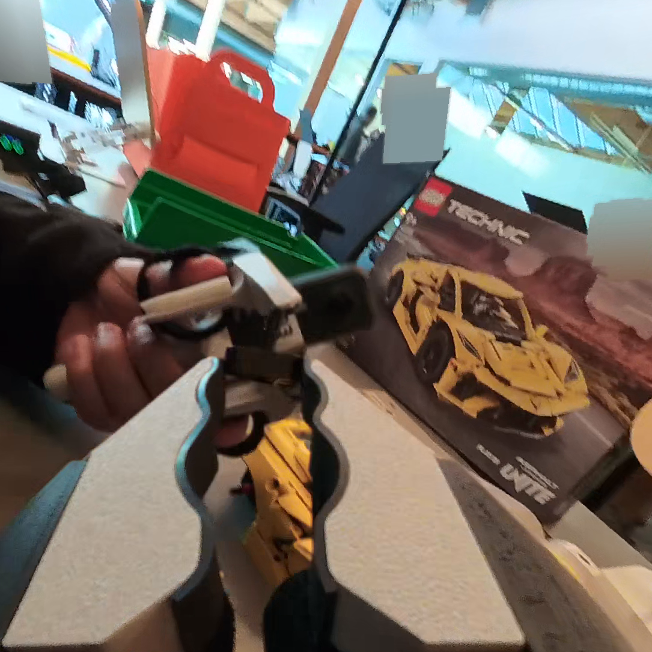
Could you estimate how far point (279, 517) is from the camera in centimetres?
25.8

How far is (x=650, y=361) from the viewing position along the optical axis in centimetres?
49.4

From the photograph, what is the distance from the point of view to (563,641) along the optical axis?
0.199ft

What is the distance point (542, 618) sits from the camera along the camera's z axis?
63 mm

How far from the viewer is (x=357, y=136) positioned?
4613 millimetres

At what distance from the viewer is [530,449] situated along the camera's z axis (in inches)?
21.18

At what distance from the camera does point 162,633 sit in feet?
0.192

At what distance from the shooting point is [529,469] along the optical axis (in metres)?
0.532

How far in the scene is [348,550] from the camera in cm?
7.1
